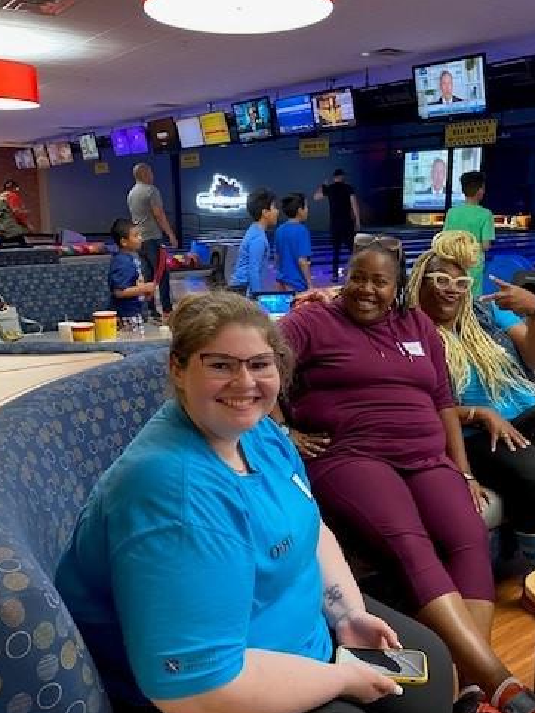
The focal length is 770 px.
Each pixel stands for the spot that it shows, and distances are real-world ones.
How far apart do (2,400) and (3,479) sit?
55cm

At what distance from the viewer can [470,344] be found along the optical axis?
2.37 metres

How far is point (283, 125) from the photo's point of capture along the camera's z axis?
901 centimetres

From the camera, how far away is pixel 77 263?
566 centimetres

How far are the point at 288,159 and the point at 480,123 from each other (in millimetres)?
7336

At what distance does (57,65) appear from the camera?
7713 millimetres

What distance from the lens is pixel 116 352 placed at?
2276 millimetres

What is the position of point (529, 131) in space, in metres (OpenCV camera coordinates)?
(3.73, -3.20, 11.05)

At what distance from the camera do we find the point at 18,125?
13.2m

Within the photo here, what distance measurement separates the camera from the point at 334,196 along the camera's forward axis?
1077 cm

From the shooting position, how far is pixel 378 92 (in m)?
8.22

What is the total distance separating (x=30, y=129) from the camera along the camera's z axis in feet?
46.0

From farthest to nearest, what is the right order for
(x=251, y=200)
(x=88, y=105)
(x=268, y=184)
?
(x=268, y=184) → (x=88, y=105) → (x=251, y=200)

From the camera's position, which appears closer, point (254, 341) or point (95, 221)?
point (254, 341)

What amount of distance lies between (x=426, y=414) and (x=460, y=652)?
645mm

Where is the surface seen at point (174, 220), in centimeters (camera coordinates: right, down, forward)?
(-183, -266, 1533)

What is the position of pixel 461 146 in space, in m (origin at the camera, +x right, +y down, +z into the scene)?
(1.92, -2.07, 7.68)

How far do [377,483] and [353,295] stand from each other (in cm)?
54

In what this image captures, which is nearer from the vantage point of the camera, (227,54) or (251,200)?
(251,200)

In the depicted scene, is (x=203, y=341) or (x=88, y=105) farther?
(x=88, y=105)

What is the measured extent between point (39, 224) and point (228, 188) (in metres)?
5.56

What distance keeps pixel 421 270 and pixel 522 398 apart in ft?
1.72

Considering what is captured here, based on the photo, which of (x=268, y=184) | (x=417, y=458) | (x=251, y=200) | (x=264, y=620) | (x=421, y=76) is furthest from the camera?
(x=268, y=184)
